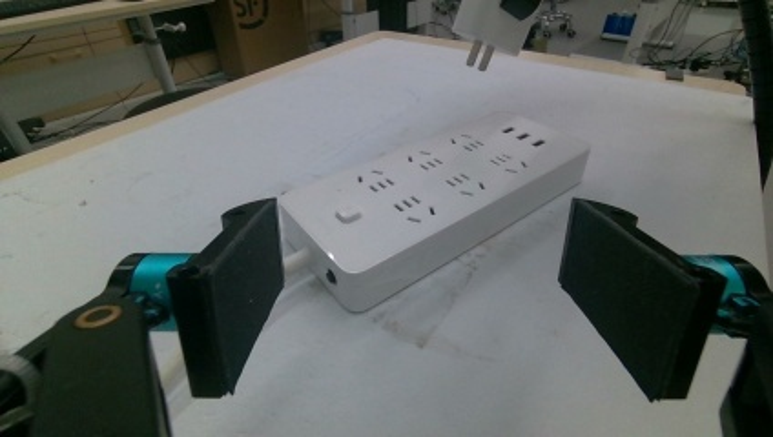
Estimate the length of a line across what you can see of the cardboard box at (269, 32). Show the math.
Actual size ≈ 57.6 cm
Edge pixels: (215, 39), (306, 29)
Size in the image = √((306 − 215)² + (39 − 29)²) = 92 px
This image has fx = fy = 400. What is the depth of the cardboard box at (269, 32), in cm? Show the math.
Depth = focal length × actual size / size in the image = 400 × 57.6 / 92 = 250.4 cm
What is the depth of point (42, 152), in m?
0.396
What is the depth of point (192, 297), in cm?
6.6
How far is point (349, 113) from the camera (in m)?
0.414
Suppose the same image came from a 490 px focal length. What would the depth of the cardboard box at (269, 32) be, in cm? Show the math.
Depth = focal length × actual size / size in the image = 490 × 57.6 / 92 = 306.8 cm
